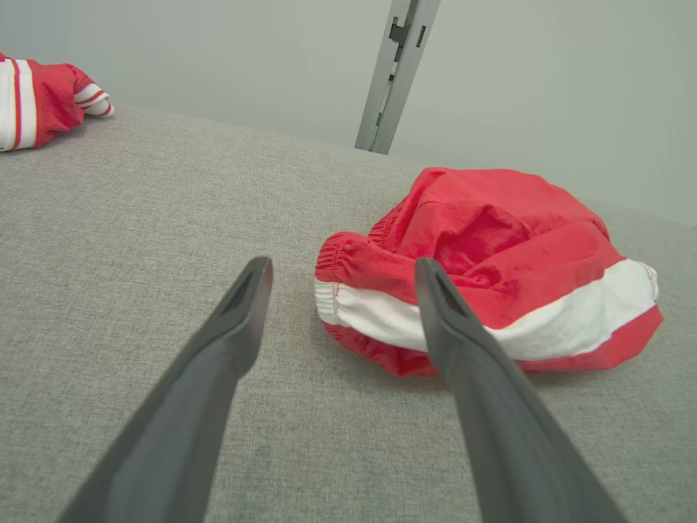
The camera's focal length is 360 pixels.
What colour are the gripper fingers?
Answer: The gripper fingers are grey.
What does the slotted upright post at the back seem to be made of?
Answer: It seems to be made of metal.
Tell me the distance from the viewpoint to the spot at (351, 265). (Unit: cm) Leave out the unit.
Answer: 16.7
Camera-to-spot at pixel (549, 85) range? (Unit: cm) Leave out the unit.
Answer: 70.3
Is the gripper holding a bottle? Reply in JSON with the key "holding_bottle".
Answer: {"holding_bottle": false}
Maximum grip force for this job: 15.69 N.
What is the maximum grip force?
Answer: 15.69 N
